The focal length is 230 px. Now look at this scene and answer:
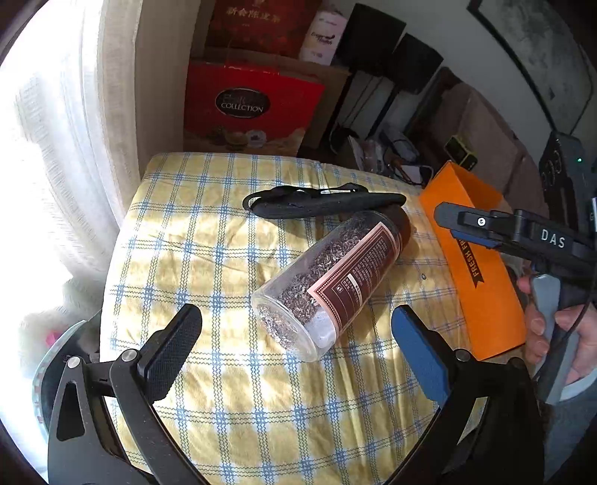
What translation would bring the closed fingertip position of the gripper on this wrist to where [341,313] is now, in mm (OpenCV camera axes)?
(28, 11, 6)

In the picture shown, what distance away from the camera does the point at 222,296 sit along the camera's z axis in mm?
176

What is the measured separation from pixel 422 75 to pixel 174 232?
36.93 inches

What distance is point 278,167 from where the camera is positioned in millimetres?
277

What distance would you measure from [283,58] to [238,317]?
0.538 metres

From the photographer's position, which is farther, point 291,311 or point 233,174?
point 233,174

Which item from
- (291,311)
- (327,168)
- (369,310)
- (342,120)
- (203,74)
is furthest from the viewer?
(342,120)

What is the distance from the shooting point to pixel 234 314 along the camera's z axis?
0.171m

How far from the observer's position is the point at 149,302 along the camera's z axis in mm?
153

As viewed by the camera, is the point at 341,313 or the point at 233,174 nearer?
the point at 341,313

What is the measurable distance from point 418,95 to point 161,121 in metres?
1.085

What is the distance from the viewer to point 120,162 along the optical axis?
0.572 ft

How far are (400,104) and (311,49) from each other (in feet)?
2.127

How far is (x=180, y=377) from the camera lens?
130mm

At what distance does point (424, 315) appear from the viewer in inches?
8.87

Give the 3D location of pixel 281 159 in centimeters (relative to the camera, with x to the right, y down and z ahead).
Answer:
(-2.0, -10.6, 28.7)

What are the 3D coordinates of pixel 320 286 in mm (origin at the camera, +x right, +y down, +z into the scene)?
(15, 28, 137)

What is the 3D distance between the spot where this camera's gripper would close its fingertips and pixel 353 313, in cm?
4.4

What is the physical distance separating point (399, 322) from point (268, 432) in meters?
0.127

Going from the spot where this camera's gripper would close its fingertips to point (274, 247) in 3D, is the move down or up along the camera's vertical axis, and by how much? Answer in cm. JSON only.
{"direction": "up", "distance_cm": 2.8}

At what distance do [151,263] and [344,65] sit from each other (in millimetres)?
708

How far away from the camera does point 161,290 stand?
16.2cm

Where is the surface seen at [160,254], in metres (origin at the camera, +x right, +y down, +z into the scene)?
(-0.120, 0.013, 0.177)

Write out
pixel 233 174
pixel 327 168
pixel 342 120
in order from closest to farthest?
pixel 233 174
pixel 327 168
pixel 342 120

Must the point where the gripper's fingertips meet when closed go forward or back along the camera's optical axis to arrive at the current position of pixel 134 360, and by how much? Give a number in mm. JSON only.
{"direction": "back", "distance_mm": 73}

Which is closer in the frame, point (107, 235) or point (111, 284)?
point (111, 284)

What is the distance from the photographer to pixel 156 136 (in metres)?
0.254
